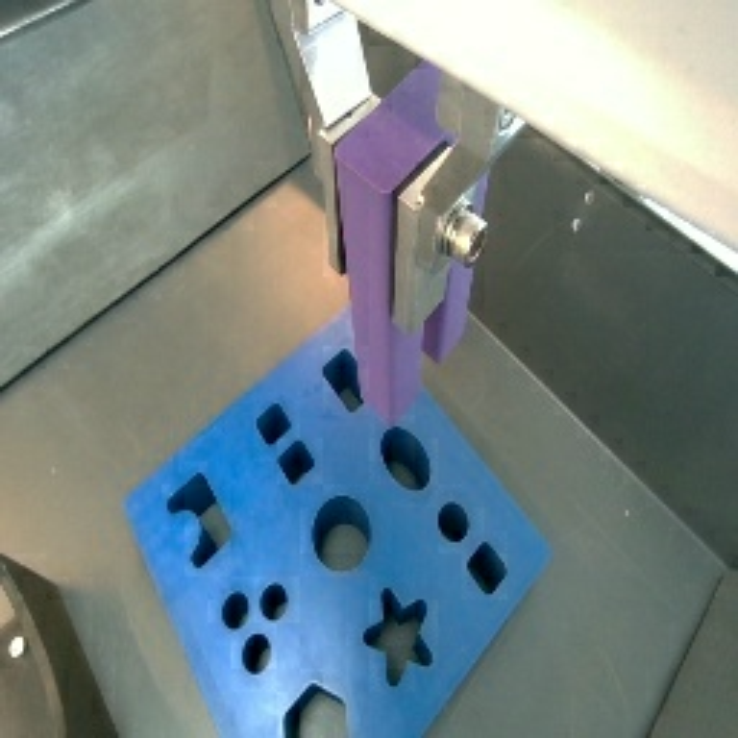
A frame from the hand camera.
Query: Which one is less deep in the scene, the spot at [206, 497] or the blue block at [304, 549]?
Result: blue block at [304, 549]
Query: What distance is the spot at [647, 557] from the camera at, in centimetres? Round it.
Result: 37
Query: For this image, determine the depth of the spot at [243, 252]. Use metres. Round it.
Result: 0.52
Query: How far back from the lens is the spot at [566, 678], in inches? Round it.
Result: 13
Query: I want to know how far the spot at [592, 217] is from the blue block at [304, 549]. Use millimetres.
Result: 282
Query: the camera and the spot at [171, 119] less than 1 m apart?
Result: Yes
